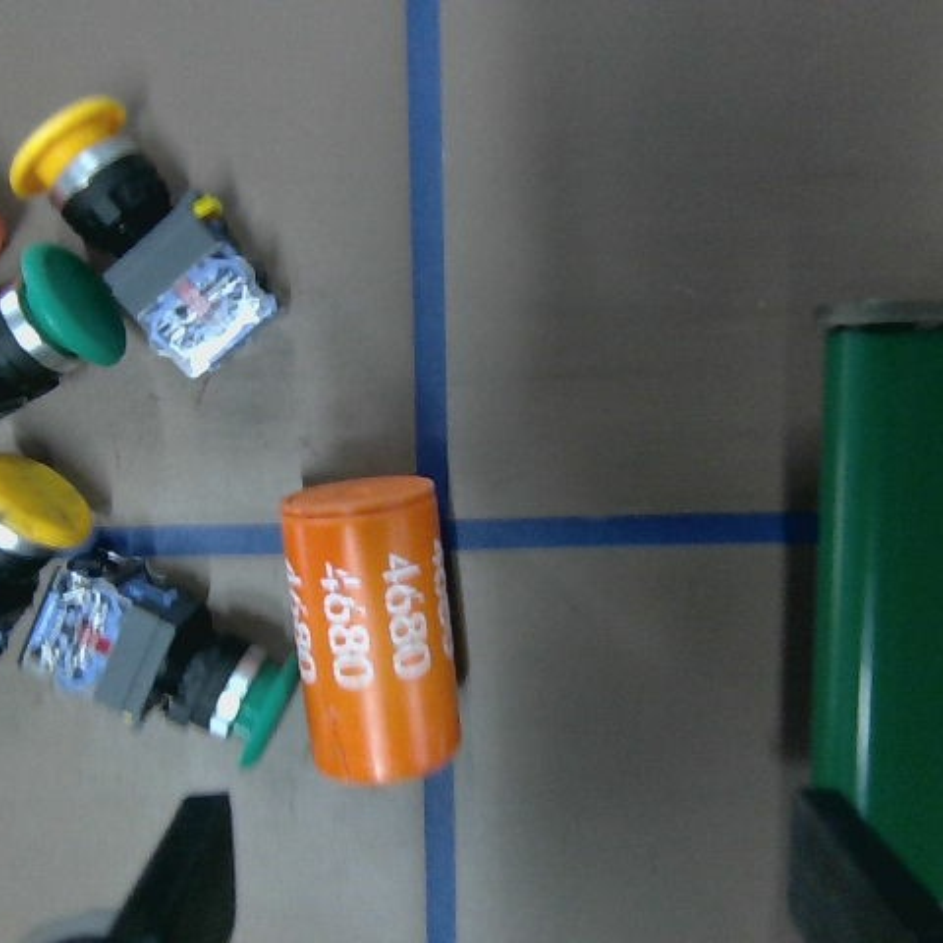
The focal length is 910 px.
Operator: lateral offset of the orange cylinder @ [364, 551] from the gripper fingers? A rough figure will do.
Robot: left by 3 cm
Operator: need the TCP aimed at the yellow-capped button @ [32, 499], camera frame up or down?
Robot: up
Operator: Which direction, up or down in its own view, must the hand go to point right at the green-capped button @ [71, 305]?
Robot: up
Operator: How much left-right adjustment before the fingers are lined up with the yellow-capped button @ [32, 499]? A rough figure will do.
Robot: left by 13 cm
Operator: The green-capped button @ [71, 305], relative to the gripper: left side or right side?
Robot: left
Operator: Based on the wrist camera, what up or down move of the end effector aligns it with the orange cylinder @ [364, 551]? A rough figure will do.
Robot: up by 3 cm
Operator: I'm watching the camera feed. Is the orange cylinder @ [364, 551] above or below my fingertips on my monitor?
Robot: above
